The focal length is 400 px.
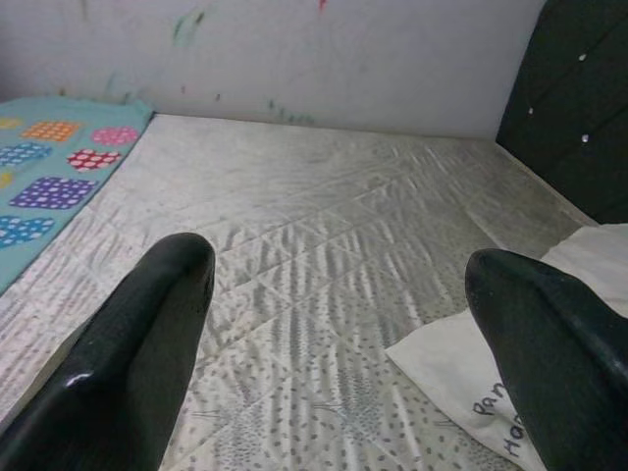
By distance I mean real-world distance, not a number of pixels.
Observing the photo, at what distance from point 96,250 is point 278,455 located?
0.489 meters

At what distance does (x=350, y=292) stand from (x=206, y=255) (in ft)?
1.982

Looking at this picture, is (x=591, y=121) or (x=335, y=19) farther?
(x=335, y=19)

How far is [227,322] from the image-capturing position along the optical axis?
0.596 metres

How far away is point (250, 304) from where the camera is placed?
2.072 feet

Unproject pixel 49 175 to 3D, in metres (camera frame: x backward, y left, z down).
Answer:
(-0.908, 0.617, -0.132)

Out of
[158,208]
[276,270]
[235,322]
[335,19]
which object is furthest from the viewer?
[335,19]

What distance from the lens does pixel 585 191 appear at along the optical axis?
1046 millimetres

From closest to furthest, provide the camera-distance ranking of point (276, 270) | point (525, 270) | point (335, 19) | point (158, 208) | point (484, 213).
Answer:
point (525, 270) < point (276, 270) < point (158, 208) < point (484, 213) < point (335, 19)

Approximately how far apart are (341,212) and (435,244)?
0.717 ft

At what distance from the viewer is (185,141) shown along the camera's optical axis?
115.9 centimetres

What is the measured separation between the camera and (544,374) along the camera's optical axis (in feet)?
0.239

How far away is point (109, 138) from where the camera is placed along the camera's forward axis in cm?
110.1

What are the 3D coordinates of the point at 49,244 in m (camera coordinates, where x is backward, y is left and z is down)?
(-0.705, 0.479, 0.021)

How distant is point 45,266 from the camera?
656 mm

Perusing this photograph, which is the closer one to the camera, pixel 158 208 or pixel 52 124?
pixel 158 208

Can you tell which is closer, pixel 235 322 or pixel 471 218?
pixel 235 322

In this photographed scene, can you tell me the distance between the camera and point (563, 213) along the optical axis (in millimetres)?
1049

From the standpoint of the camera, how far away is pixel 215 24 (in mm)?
1246

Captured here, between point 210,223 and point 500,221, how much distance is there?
68.7 centimetres

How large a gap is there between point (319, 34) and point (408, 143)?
456 millimetres

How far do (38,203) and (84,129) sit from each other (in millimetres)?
409

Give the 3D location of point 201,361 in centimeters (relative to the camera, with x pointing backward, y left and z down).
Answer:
(-53.2, 15.7, 17.2)
